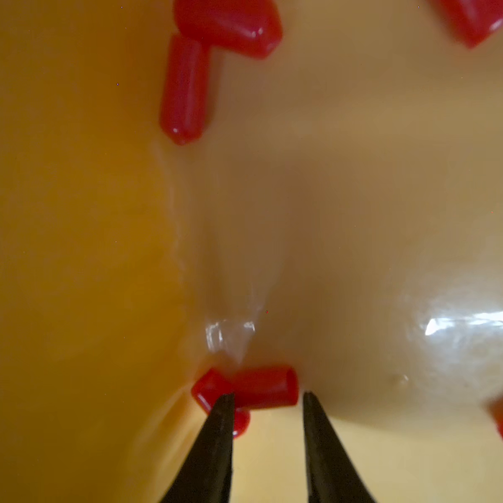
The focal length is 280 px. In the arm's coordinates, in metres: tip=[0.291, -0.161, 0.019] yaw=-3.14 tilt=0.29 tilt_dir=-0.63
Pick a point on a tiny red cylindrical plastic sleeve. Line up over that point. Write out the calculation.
Tiny red cylindrical plastic sleeve: pixel (267, 388)
Going straight down, the gripper lands at: (267, 405)
Offset right in the picture ≈ 0.000 m
Offset up in the picture ≈ 0.007 m
Picture right, in the arm's axes = (cos(yaw), sin(yaw)) = (cos(-3.14), sin(-3.14)) = (-1.000, -0.002)
Picture up, in the arm's axes = (-sin(yaw), cos(yaw)) = (0.002, -1.000)
Move = offset right · picture right + offset up · picture up = 0.000 · (-1.000, -0.002) + 0.007 · (0.002, -1.000) = (0.000, -0.007) m
Target = tip + move = (0.291, -0.161) + (0.000, -0.007) = (0.291, -0.168) m
Distance to move = √(0.000² + (-0.007)²) = 0.007 m
Lined up before moving (within 0.02 m)? 0.007 < 0.02, so yes
